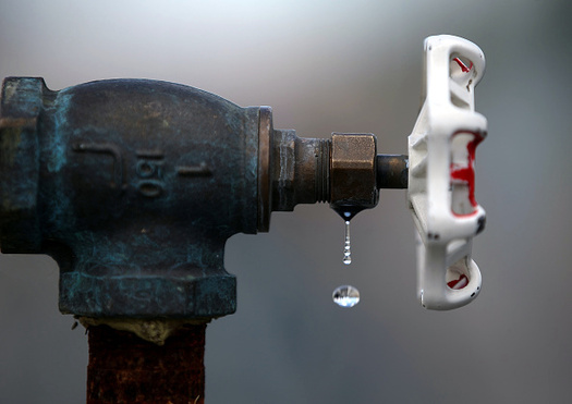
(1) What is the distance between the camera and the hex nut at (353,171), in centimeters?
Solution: 33.6 centimeters.
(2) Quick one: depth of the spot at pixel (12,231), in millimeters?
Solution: 316 millimeters.
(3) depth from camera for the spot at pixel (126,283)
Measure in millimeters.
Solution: 316 millimeters.
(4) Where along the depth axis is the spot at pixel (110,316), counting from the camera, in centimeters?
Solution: 31.7 centimeters.
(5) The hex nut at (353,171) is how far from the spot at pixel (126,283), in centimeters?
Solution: 7.1 centimeters.
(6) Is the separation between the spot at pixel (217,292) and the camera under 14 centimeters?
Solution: No.
